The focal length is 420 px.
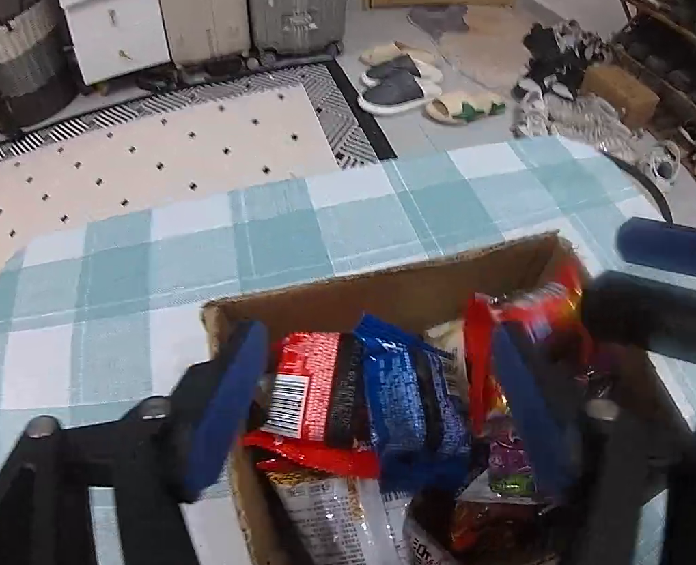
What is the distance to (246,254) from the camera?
0.35m

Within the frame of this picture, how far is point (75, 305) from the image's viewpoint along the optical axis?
12.26 inches

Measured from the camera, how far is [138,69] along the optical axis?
1265mm

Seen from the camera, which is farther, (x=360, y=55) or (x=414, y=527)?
(x=360, y=55)

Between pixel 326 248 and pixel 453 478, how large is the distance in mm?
219

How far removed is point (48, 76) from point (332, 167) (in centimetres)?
120.6

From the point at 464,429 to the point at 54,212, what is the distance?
1.24 metres

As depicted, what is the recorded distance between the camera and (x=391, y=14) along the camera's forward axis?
1712mm

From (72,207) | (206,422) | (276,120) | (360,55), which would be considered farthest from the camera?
(360,55)

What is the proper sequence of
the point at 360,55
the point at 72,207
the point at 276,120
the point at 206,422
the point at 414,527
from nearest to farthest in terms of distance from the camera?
the point at 206,422, the point at 414,527, the point at 72,207, the point at 276,120, the point at 360,55

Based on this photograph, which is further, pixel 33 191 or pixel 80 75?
pixel 80 75

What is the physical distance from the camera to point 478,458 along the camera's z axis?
18.9 centimetres

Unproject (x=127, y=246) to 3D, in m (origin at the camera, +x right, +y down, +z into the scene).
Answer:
(-0.203, -0.026, 0.349)

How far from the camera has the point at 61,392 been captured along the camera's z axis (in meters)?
0.27

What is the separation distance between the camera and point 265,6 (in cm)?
119.3

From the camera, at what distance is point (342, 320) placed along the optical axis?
22.0 centimetres

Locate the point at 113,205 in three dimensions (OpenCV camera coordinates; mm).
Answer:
(-642, -183, 1001)

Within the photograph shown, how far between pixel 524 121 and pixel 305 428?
1.22 metres

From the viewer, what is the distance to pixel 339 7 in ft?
4.16

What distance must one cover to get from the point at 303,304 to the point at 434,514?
0.13m

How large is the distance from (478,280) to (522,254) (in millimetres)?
29

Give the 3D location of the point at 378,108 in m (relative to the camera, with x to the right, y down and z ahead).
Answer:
(0.088, -0.519, 1.177)

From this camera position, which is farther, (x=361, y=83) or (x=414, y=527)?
(x=361, y=83)
